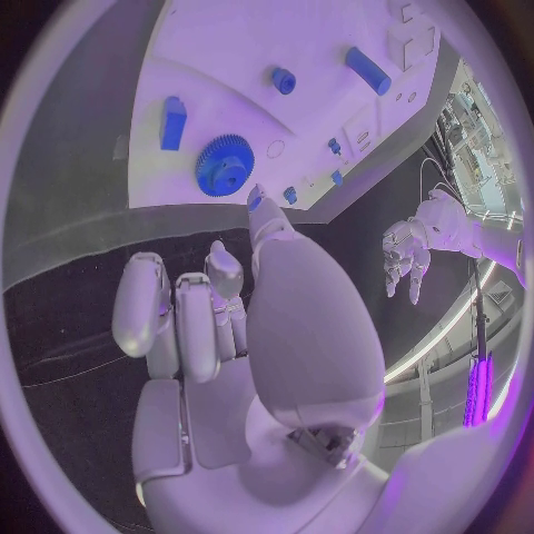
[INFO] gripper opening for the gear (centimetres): 6
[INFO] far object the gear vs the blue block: gear
